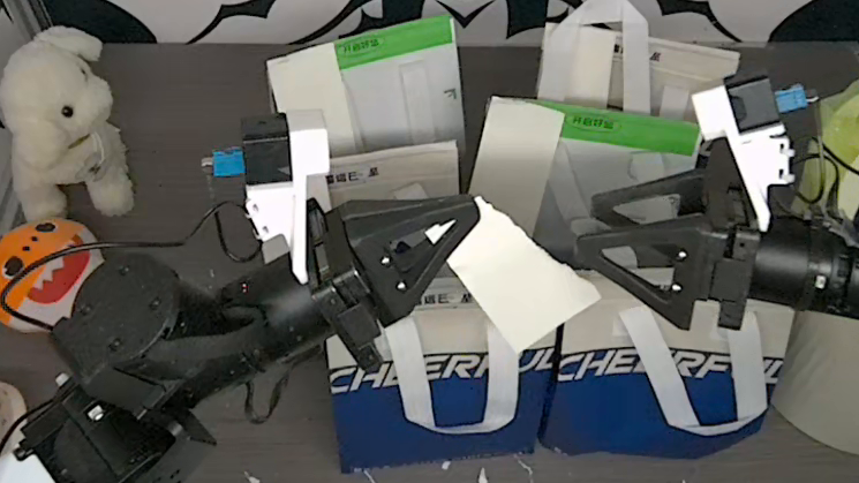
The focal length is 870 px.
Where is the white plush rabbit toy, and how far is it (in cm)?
(59, 104), 92.8 cm
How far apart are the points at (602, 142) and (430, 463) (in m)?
0.356
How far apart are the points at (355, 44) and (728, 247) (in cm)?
49.0
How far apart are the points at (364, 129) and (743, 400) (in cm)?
44.9
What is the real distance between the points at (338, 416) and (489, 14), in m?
0.665
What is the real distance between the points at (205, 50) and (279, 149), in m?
0.846
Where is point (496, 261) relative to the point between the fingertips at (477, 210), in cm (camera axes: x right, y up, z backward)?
1.2, -3.2, -0.9
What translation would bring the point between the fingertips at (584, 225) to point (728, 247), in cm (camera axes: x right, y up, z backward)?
7.4, -0.7, 5.8
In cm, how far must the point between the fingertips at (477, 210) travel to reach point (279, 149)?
12.9
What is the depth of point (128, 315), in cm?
43.6
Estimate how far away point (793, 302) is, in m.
0.526
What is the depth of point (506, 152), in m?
0.823
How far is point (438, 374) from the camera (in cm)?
76.1
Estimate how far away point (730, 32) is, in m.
1.279
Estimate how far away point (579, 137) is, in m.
0.828
